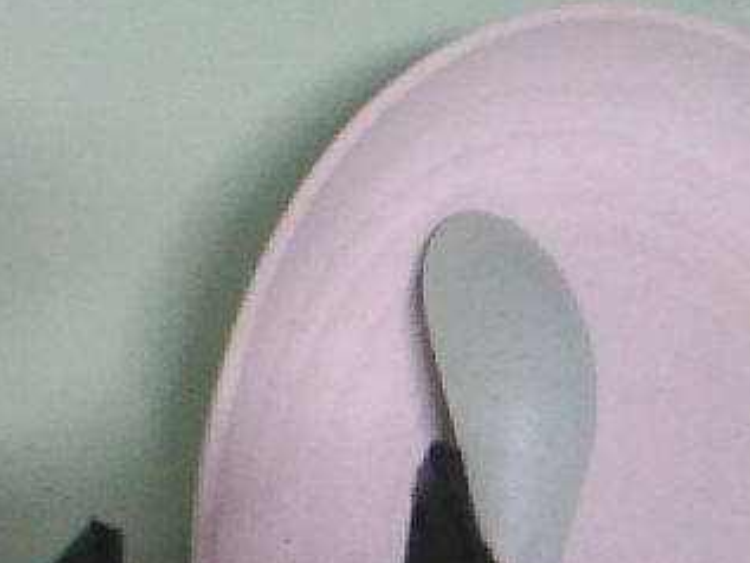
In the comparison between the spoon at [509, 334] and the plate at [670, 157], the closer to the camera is the spoon.
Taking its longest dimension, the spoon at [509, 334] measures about 0.063m.
